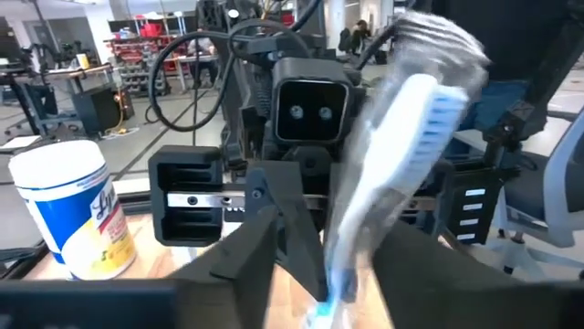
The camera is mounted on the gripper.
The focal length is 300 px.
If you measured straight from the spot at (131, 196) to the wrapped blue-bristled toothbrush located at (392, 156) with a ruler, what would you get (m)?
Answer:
0.697 metres
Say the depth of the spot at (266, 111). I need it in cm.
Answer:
25.0 centimetres
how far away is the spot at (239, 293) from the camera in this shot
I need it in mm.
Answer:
61 millimetres
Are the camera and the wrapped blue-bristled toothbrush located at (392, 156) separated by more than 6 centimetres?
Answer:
yes
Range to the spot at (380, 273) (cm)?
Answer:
9.1 centimetres
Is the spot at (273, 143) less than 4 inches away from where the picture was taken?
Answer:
no
